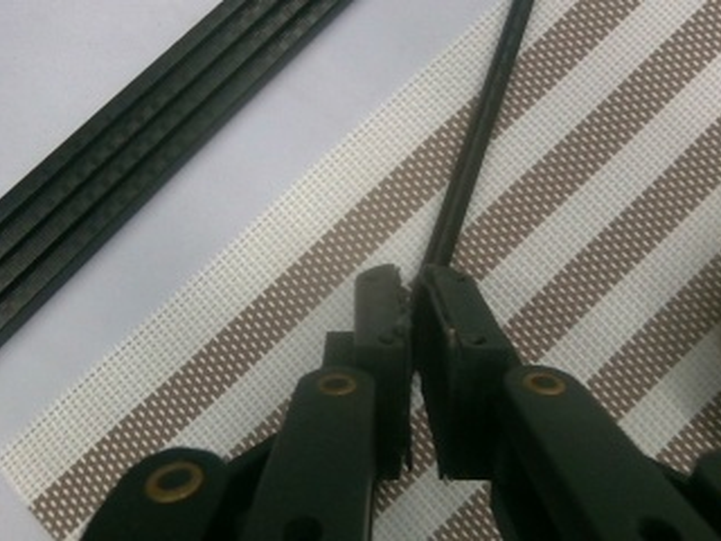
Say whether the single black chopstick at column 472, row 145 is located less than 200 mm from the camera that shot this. yep
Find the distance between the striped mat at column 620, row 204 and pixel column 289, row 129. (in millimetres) 83 mm
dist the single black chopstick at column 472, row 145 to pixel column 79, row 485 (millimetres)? 123 mm
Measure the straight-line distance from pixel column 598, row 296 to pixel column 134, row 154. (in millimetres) 116 mm
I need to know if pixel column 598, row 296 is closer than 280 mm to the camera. yep
